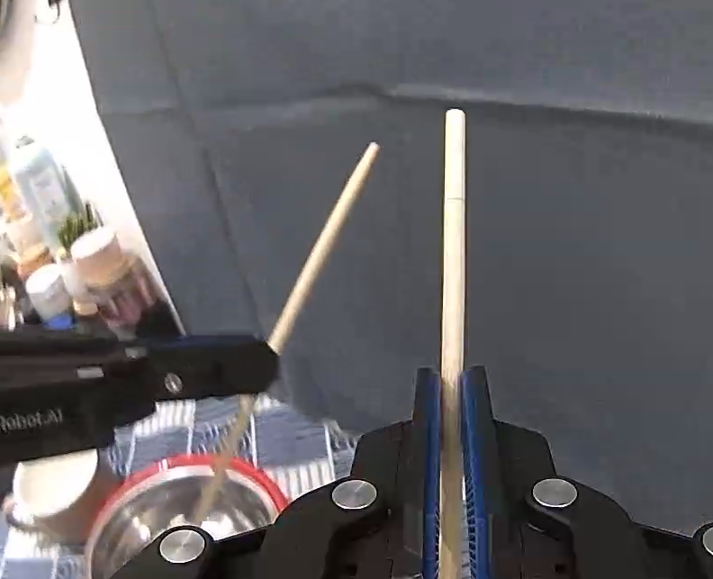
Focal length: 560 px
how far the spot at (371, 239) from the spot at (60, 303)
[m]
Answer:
0.523 m
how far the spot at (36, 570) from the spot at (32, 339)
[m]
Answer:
0.407 m
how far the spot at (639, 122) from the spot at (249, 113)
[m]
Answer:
0.239 m
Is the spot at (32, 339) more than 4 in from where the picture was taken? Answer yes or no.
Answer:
Yes
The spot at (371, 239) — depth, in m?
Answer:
0.330 m
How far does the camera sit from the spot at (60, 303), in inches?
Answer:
26.0 in
